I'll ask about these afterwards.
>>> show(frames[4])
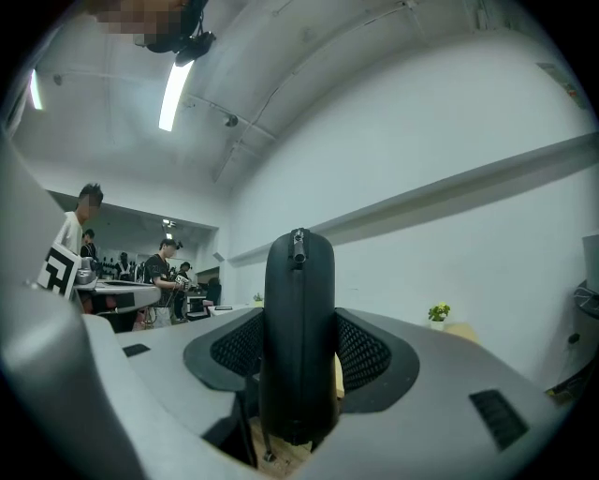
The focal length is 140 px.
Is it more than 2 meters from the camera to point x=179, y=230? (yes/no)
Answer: yes
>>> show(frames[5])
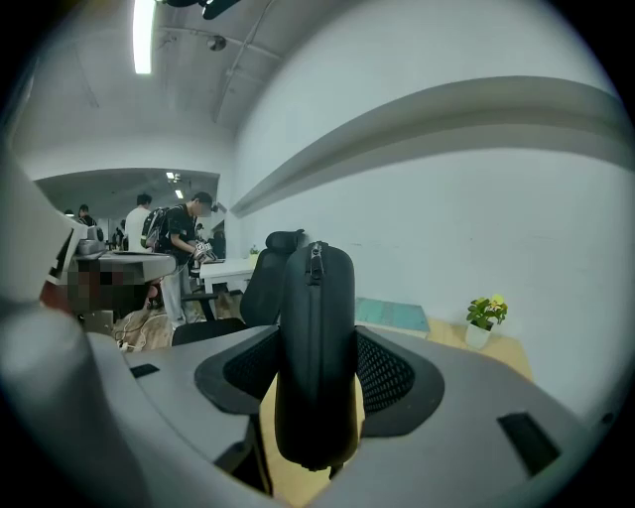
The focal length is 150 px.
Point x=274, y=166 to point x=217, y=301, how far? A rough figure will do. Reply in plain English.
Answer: The Euclidean distance from point x=274, y=166 to point x=217, y=301 measures 2.4 meters.
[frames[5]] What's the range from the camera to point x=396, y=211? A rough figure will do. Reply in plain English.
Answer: Seen from the camera, point x=396, y=211 lies at a depth of 0.5 meters.
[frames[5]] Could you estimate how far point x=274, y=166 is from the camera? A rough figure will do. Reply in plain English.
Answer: The z-distance from the camera to point x=274, y=166 is 0.9 meters.
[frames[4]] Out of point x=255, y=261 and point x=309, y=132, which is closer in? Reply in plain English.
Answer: Between point x=255, y=261 and point x=309, y=132, the one more in the foreground is point x=309, y=132.
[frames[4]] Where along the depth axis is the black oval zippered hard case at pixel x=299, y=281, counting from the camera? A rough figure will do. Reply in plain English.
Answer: From the lens, the black oval zippered hard case at pixel x=299, y=281 is about 0.1 meters away.
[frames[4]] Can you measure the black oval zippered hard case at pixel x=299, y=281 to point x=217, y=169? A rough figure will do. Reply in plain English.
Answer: Between the black oval zippered hard case at pixel x=299, y=281 and point x=217, y=169, the distance is 3.4 meters.
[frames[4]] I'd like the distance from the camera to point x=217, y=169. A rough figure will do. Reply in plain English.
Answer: The camera depth at point x=217, y=169 is 2.6 meters.
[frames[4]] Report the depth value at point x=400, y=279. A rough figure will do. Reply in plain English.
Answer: The depth of point x=400, y=279 is 0.7 meters.
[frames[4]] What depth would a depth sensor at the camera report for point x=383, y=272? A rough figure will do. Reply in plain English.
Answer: Seen from the camera, point x=383, y=272 lies at a depth of 0.8 meters.
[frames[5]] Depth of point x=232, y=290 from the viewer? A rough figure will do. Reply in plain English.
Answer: Point x=232, y=290 appears at a camera distance of 2.6 meters.
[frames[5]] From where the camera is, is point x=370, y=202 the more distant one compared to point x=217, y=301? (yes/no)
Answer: no
